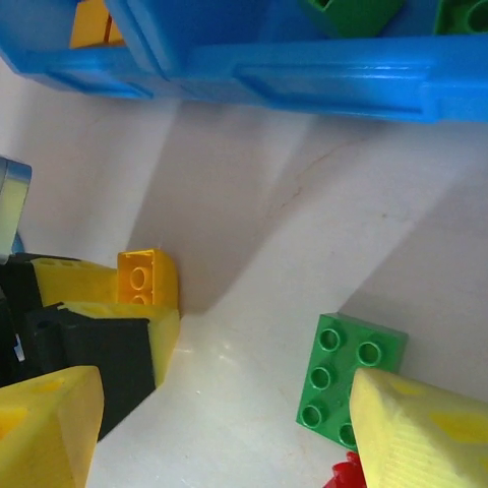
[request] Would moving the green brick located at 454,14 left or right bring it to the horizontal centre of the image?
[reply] left
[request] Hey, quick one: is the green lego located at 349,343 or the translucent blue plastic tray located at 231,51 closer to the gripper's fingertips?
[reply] green lego
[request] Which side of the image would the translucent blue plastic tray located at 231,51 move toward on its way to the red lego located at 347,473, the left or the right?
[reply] right
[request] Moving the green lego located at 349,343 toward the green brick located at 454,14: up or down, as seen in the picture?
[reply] up
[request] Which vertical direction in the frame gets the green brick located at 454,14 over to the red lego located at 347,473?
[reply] down
